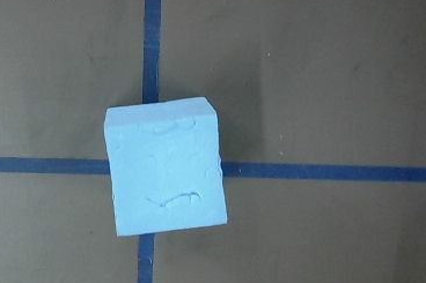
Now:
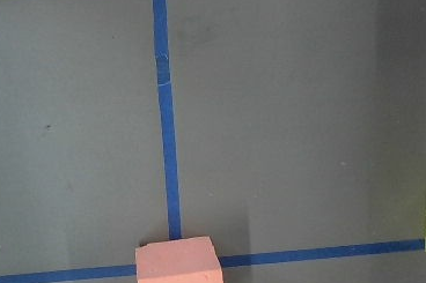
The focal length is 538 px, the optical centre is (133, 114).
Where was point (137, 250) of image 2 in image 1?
out of view
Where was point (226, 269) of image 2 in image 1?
out of view
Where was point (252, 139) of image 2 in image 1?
out of view
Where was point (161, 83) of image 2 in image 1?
out of view
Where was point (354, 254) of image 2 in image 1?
out of view
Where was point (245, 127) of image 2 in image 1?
out of view
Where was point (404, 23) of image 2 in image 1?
out of view
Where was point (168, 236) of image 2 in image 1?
out of view
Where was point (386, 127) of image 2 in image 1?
out of view
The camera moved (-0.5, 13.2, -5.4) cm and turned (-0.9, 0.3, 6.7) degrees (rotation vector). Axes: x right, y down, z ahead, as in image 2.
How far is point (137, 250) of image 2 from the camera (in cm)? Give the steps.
In image 1: out of view, so can't triangulate
Depth ~ 43.1 cm
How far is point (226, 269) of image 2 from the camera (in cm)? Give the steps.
In image 1: out of view, so can't triangulate
Depth ~ 44.8 cm
